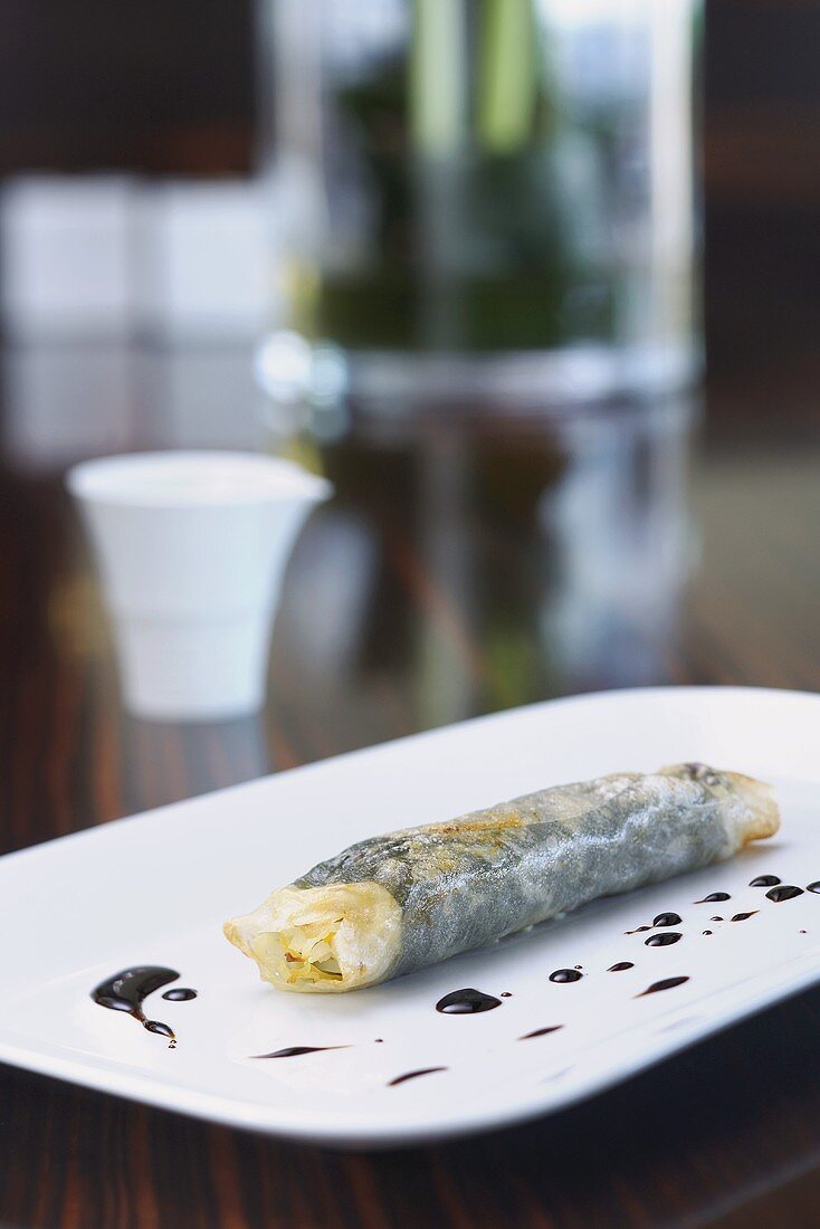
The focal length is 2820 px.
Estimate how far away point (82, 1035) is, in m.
0.527
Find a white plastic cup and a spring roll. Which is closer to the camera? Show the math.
White plastic cup: at (192, 570), depth ≈ 82.3 cm
Spring roll: at (494, 872), depth ≈ 55.4 cm
Compare the depths: 55.4 < 82.3
Answer: spring roll
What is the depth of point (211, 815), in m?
0.614
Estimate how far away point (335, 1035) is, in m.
0.517
